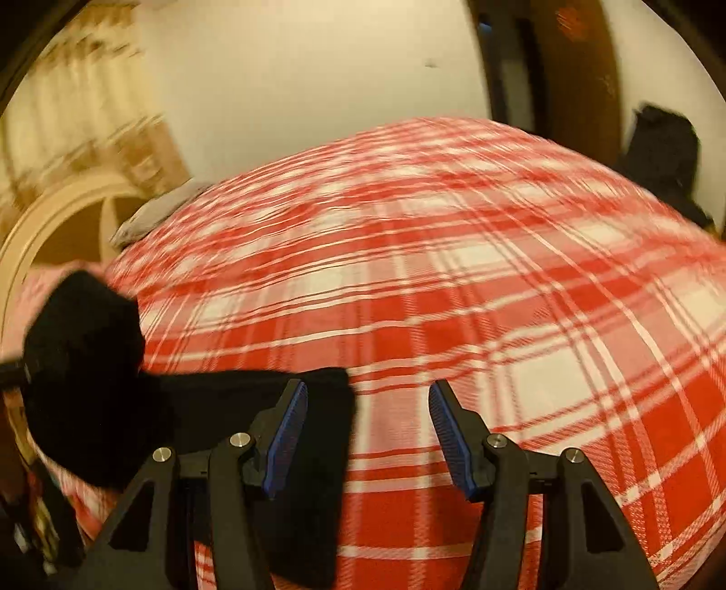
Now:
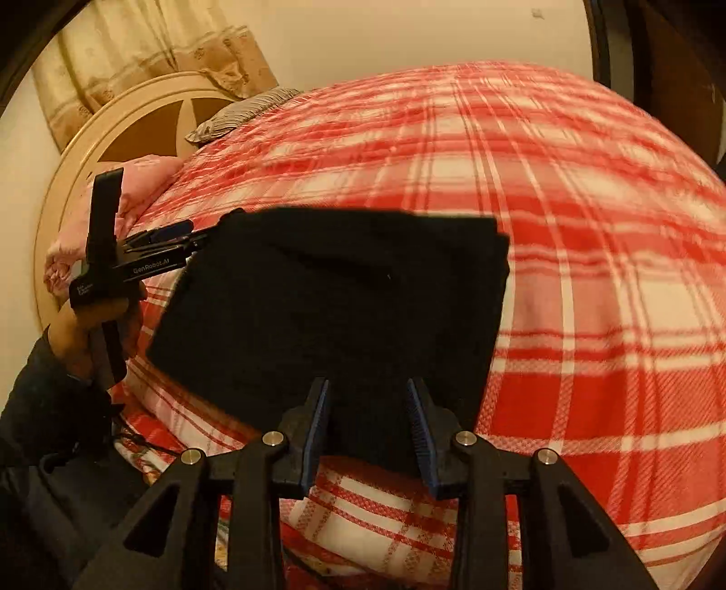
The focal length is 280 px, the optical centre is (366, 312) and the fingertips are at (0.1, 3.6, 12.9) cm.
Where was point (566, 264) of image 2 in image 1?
[423, 373]
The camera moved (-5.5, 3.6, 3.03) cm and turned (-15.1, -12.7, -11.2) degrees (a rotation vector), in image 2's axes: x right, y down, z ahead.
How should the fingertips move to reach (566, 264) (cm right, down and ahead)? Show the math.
In image 1: (423, 373)
Lens distortion: too large to triangulate
Depth by eye ≈ 14.6 cm
Right of the camera ≈ 13.1 cm
Down from the camera ≈ -3.2 cm
Offset = (right, down, depth) - fingertips = (13.1, -3.2, 14.6) - (0.1, 3.6, 12.9) = (13.0, -6.8, 1.7) cm
Is that point where the fingertips would close? no
